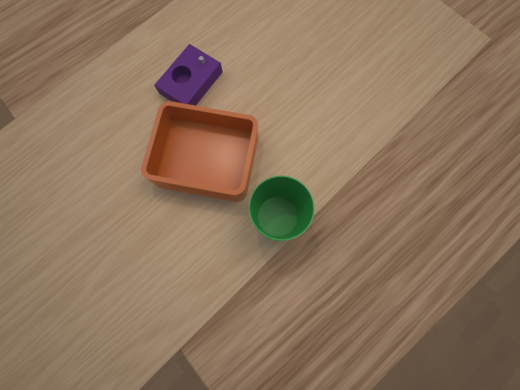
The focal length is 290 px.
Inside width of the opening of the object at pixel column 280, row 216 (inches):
2 inches
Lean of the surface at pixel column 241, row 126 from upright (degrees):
1 deg
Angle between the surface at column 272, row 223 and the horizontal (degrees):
0 deg
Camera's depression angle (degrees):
77 deg
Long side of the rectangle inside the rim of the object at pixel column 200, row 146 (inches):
4 inches
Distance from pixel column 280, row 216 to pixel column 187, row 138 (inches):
5 inches
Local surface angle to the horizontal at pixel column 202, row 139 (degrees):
0 deg
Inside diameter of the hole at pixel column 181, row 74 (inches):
1 inch
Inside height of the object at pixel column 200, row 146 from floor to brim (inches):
1 inch
